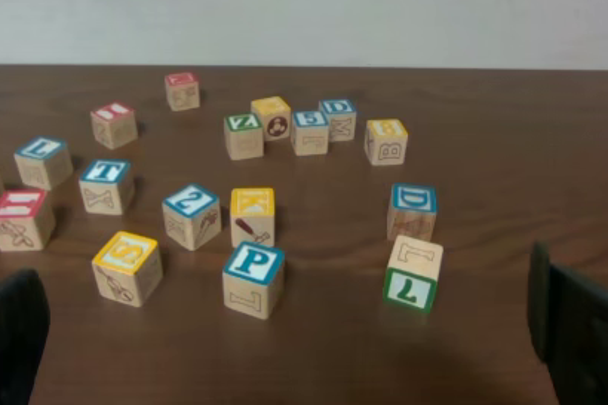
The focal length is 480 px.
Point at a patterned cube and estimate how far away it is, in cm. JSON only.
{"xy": [190, 208], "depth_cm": 33.3}
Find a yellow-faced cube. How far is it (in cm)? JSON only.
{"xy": [384, 140], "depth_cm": 42.5}
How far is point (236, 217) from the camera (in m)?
0.331
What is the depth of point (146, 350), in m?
0.275
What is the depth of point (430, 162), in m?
0.447
